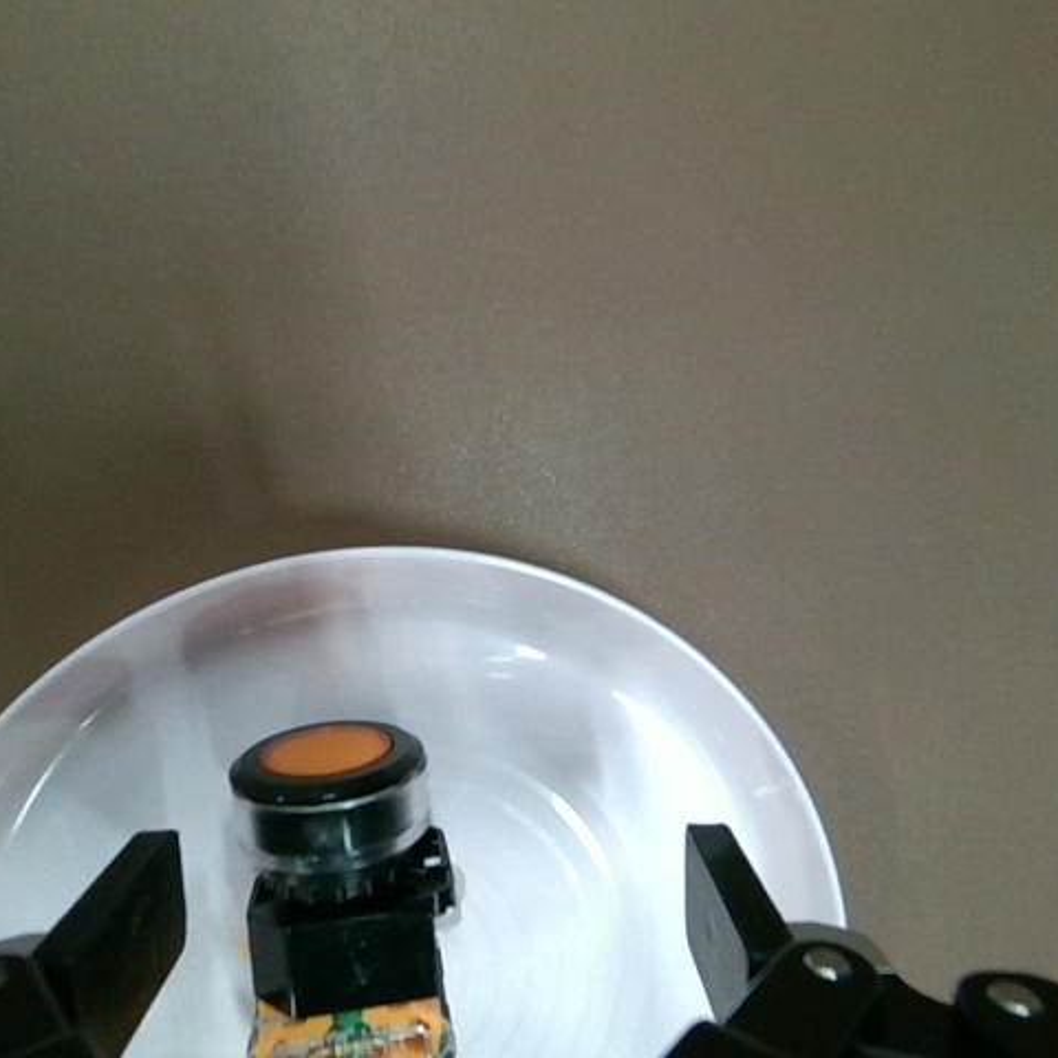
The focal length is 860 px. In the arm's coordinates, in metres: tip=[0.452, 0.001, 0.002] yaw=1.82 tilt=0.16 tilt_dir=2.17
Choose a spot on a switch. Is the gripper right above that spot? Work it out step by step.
Switch: pixel (331, 871)
Going straight down, the gripper lands at: (433, 843)
Offset right in the image ~ -0.019 m
Offset up in the image ~ 0.005 m, ignoring height (the point only appears below the landing spot because of the viewpoint)
Image right, in the arm's axes = (cos(yaw), sin(yaw)) = (cos(1.82), sin(1.82)) = (-0.247, 0.969)
Image up, in the arm's axes = (-sin(yaw), cos(yaw)) = (-0.969, -0.247)
Move = offset right * image right + offset up * image up = -0.019 * (-0.247, 0.969) + 0.005 * (-0.969, -0.247) = (0.000, -0.020) m
Target = tip + move = (0.452, 0.001) + (0.000, -0.020) = (0.452, -0.019) m
Distance to move = sqrt(0.000**2 + (-0.020)**2) = 0.02000 m
Lined up (within 0.02 m)? 0.02000 >= 0.02, so no
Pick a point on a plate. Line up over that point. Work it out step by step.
Plate: pixel (660, 704)
Going straight down, the gripper lands at: (433, 843)
Offset right in the image ~ 0.045 m
Offset up in the image ~ 0.024 m
Image right, in the arm's axes = (cos(yaw), sin(yaw)) = (cos(1.82), sin(1.82)) = (-0.247, 0.969)
Image up, in the arm's axes = (-sin(yaw), cos(yaw)) = (-0.969, -0.247)
Move = offset right * image right + offset up * image up = 0.045 * (-0.247, 0.969) + 0.024 * (-0.969, -0.247) = (-0.034, 0.038) m
Target = tip + move = (0.452, 0.001) + (-0.034, 0.038) = (0.418, 0.039) m
Distance to move = sqrt((-0.034)**2 + 0.038**2) = 0.051 m
Already lined up (within 0.02 m)? 0.051 >= 0.02, so no
